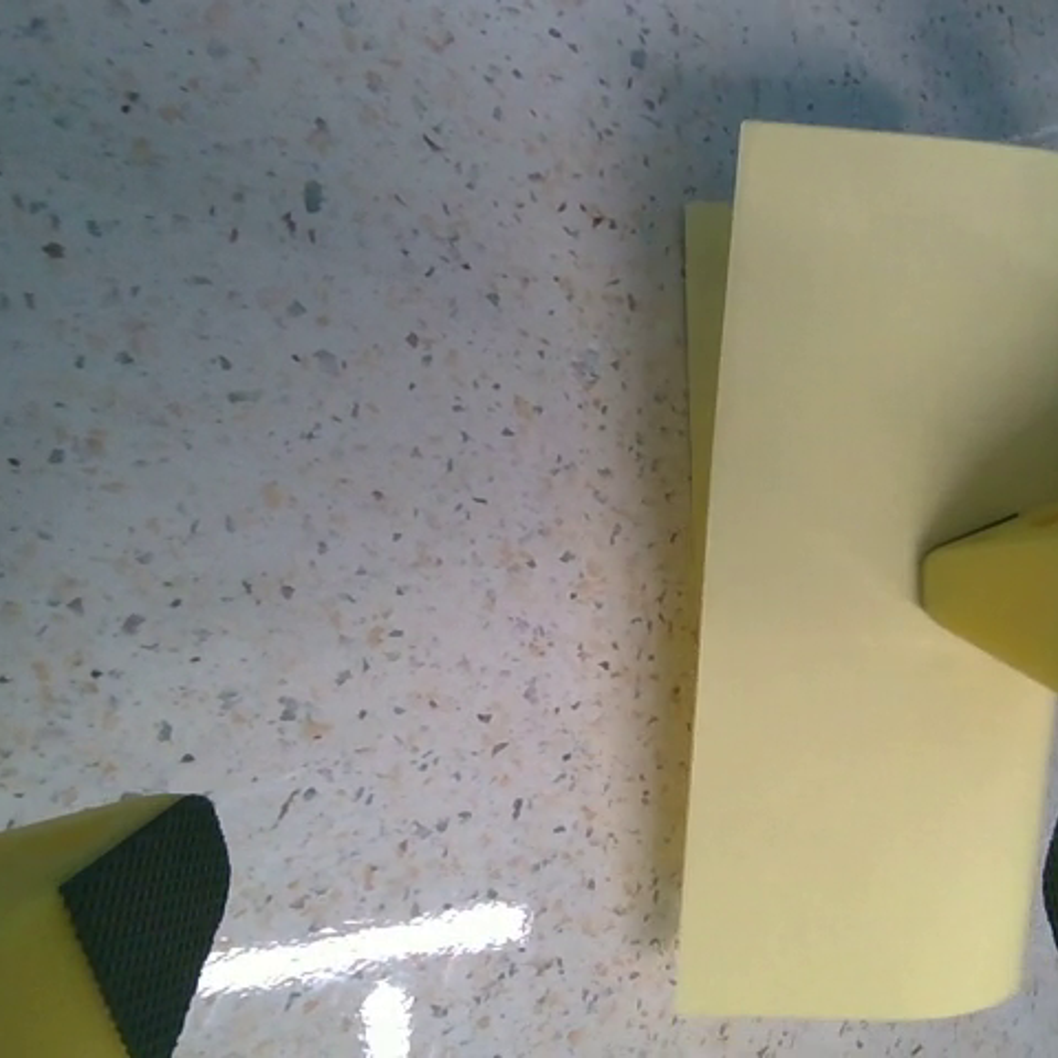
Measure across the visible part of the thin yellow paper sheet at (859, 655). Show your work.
Real span ≈ 19.2 cm
Edge pixels: (830, 1016), (903, 137)
Apparent span = √((903 − 830)² + (1016 − 137)²) = 882 px
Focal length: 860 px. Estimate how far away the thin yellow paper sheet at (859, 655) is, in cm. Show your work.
Depth = focal length × real span ÷ apparent span = 860 × 19.2 ÷ 882 = 18.7 cm
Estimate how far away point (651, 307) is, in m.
0.196
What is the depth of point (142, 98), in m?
0.132
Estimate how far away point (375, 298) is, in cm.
15.7
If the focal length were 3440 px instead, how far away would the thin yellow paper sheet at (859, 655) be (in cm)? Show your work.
Depth = focal length × real span ÷ apparent span = 3440 × 19.2 ÷ 882 = 74.9 cm
